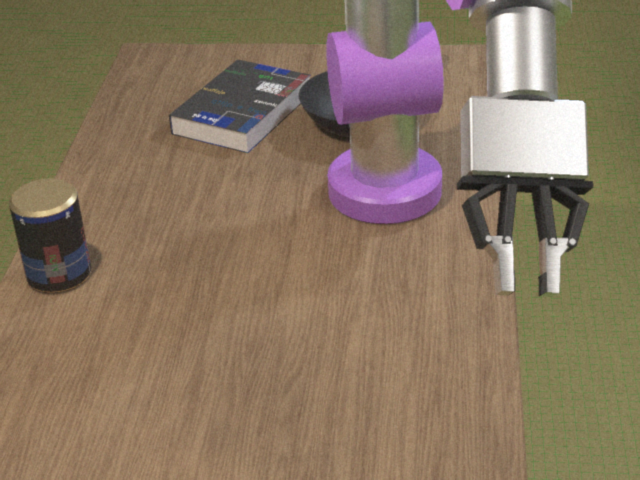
Estimate the distance from the camera to the point at (67, 246). Use meters. 1.3 m
how about the point at (169, 237), is it farther than 3.5 m from the camera
(yes/no) no
For this image, determine the depth of the can located at (50, 235). Use meters. 1.3 m
Estimate the distance that separates the point at (401, 122) and the book located at (239, 106). Use meters. 0.3 m
